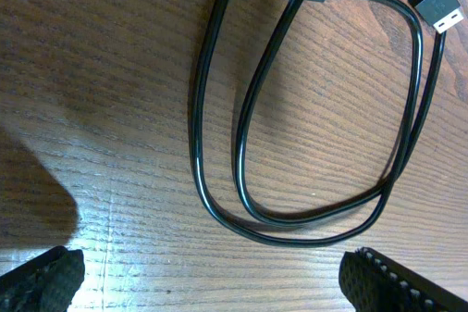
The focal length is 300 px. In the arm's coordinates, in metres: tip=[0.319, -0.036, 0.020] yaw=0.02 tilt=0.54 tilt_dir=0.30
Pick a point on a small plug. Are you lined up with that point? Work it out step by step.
Small plug: pixel (437, 5)
Spot straight below the gripper: (171, 219)
Offset right in the picture ~ 0.144 m
Offset up in the picture ~ 0.090 m
Picture right, in the arm's axes = (cos(yaw), sin(yaw)) = (cos(0.02), sin(0.02)) = (1.000, 0.020)
Picture up, in the arm's axes = (-sin(yaw), cos(yaw)) = (-0.020, 1.000)
Move = offset right * picture right + offset up * picture up = 0.144 * (1.000, 0.020) + 0.090 * (-0.020, 1.000) = (0.142, 0.093) m
Target = tip + move = (0.319, -0.036) + (0.142, 0.093) = (0.461, 0.057) m
Length of the move = sqrt(0.142**2 + 0.093**2) = 0.170 m
Lined up (within 0.02 m)? 0.170 >= 0.02, so no
